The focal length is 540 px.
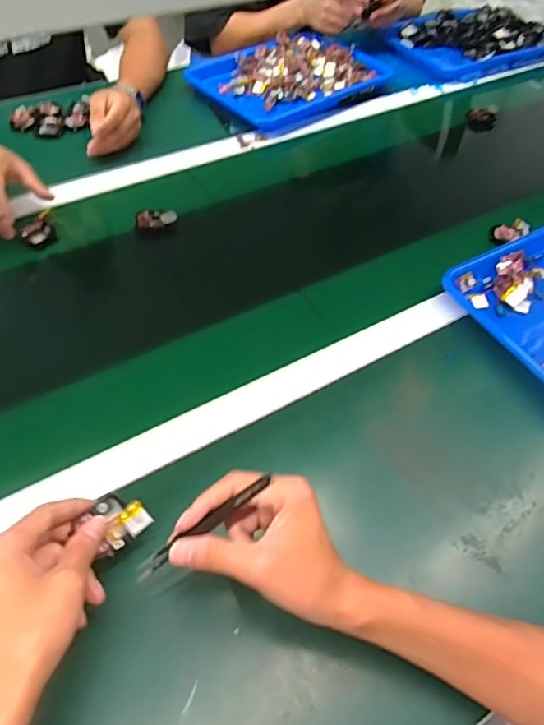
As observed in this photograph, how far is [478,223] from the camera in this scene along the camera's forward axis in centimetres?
103.6

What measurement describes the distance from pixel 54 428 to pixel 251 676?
0.321 m

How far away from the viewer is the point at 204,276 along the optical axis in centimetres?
129.2

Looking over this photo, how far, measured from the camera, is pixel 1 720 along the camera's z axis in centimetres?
31.2

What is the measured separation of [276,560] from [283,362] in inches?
12.75

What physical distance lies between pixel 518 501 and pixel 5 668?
424 millimetres

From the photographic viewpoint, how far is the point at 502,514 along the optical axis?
1.619 ft

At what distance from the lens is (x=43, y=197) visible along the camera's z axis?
703 millimetres

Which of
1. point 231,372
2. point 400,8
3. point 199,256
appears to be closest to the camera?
point 231,372

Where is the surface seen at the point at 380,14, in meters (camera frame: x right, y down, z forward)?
(0.210, -0.673, 1.005)

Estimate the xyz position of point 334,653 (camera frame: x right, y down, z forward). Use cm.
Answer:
(4.7, 21.9, 42.0)

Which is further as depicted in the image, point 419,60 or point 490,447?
point 419,60

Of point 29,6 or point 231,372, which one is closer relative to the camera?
point 231,372

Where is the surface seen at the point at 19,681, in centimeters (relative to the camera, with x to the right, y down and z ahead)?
(-14.5, 18.2, 32.3)

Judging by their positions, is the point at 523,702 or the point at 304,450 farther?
the point at 304,450

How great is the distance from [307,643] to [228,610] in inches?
2.57

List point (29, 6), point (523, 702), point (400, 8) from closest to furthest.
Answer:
1. point (523, 702)
2. point (29, 6)
3. point (400, 8)

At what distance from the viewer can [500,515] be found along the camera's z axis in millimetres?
493

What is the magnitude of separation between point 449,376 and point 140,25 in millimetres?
834

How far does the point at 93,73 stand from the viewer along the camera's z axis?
1131mm

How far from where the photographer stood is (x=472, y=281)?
0.628 meters

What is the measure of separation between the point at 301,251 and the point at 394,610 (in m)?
1.565

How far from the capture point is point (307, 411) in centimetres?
54.1
